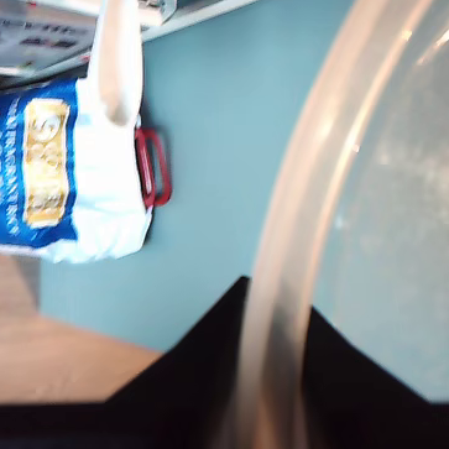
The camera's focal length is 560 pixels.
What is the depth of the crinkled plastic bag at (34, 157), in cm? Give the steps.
Physical size ≈ 23.2 cm
Opposite edges: (28, 88), (44, 258)
Apparent size = √((44 − 28)² + (258 − 88)²) = 171 px
Depth = focal length × physical size / apparent size = 560 × 23.2 / 171 = 76.0 cm
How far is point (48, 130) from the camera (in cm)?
73.6
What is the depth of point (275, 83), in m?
0.561
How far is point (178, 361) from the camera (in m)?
0.091
